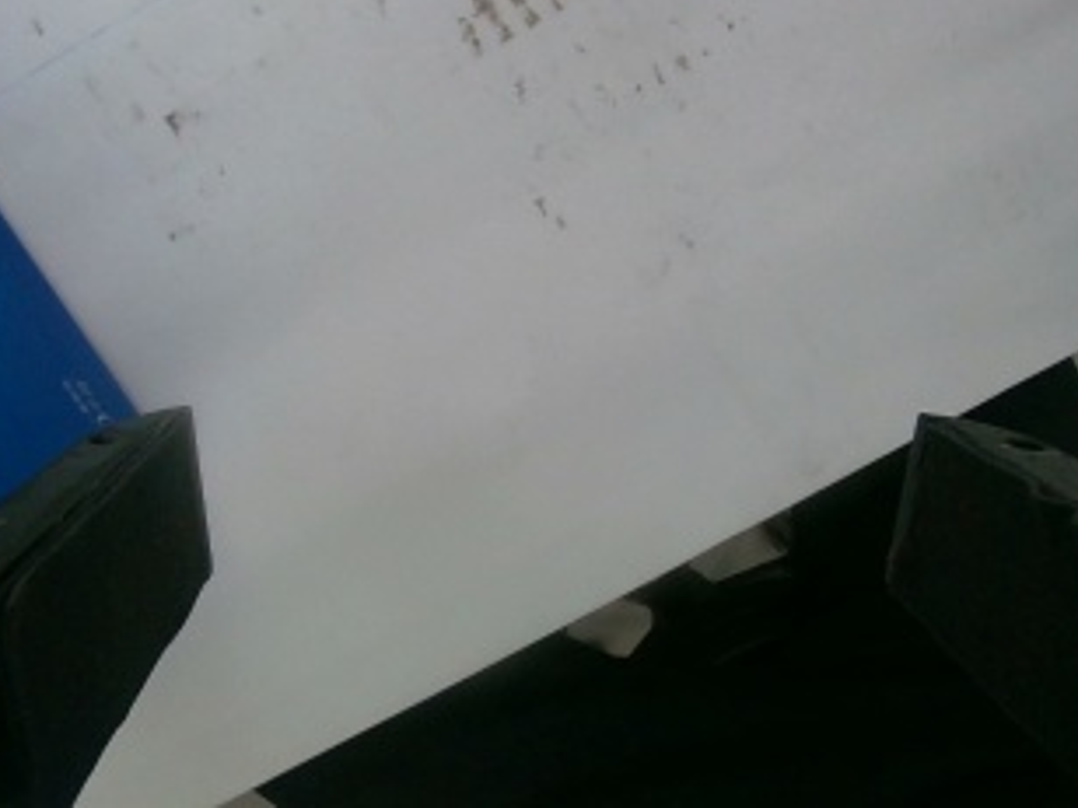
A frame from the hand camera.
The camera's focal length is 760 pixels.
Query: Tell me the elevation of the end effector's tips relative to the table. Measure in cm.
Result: Roughly 19.5 centimetres
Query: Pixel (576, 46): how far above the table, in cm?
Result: Roughly 0.0 centimetres
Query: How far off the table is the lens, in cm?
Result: Roughly 30.5 centimetres
